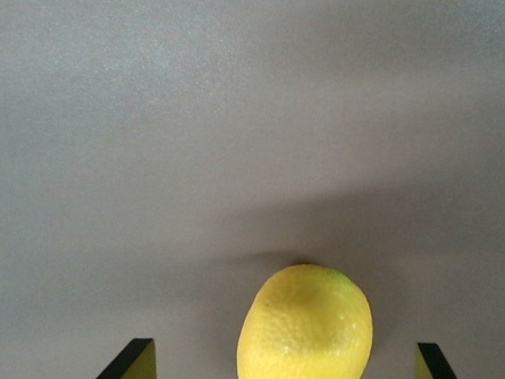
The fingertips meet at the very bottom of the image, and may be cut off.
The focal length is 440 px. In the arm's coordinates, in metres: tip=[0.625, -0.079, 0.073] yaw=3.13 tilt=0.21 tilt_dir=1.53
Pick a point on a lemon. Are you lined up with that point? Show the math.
Lemon: pixel (305, 343)
Going straight down, the gripper lands at: (289, 329)
Offset right in the picture ≈ 0.007 m
Offset up in the picture ≈ -0.006 m
Picture right, in the arm's axes = (cos(yaw), sin(yaw)) = (cos(3.13), sin(3.13)) = (-1.000, 0.012)
Picture up, in the arm's axes = (-sin(yaw), cos(yaw)) = (-0.012, -1.000)
Move = offset right × picture right + offset up × picture up = 0.007 × (-1.000, 0.012) + (-0.006) × (-0.012, -1.000) = (-0.007, 0.006) m
Target = tip + move = (0.625, -0.079) + (-0.007, 0.006) = (0.618, -0.073) m
Distance to move = √((-0.007)² + 0.006²) = 0.009 m
Lined up (within 0.02 m)? 0.009 < 0.02, so yes
